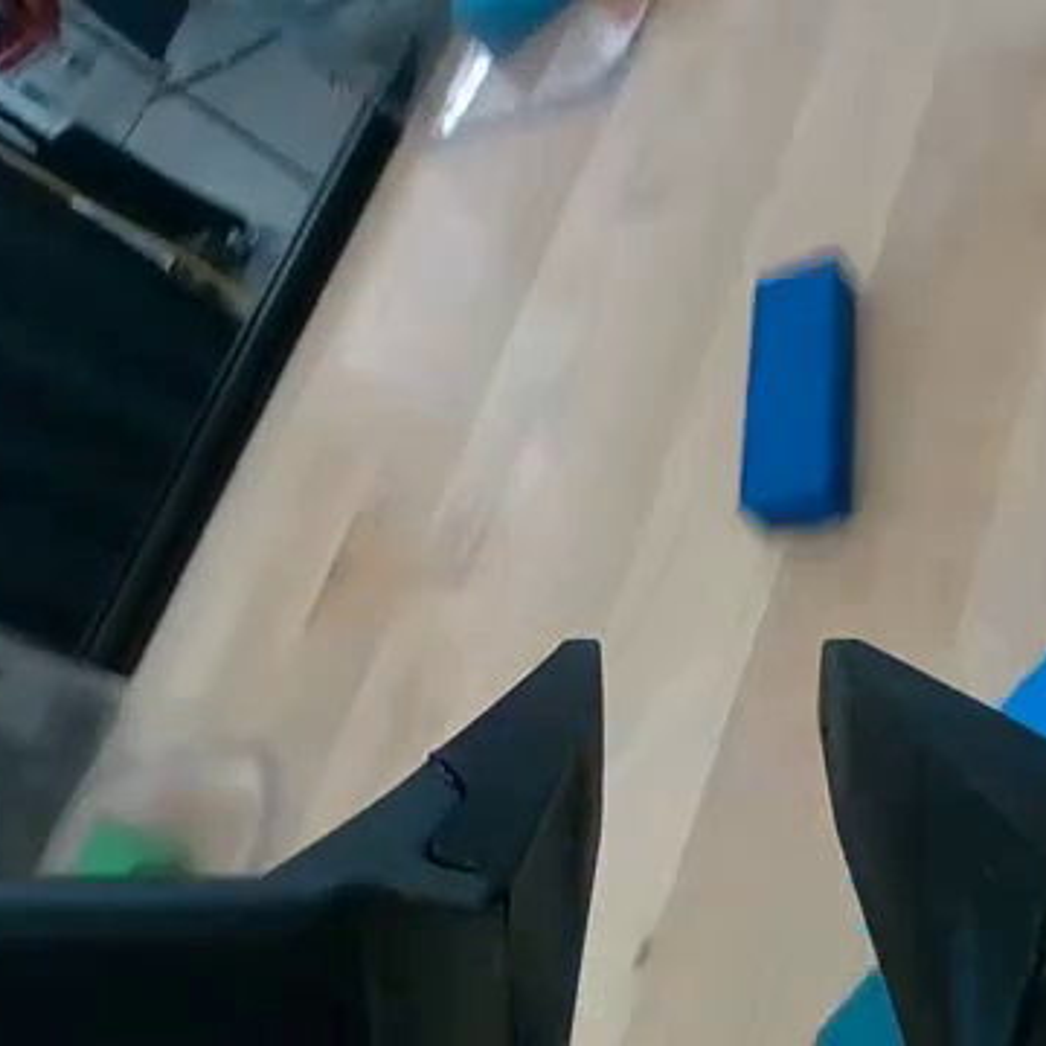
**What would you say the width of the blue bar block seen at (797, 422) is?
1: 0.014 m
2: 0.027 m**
2

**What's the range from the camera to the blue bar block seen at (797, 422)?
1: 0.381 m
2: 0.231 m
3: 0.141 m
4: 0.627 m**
2

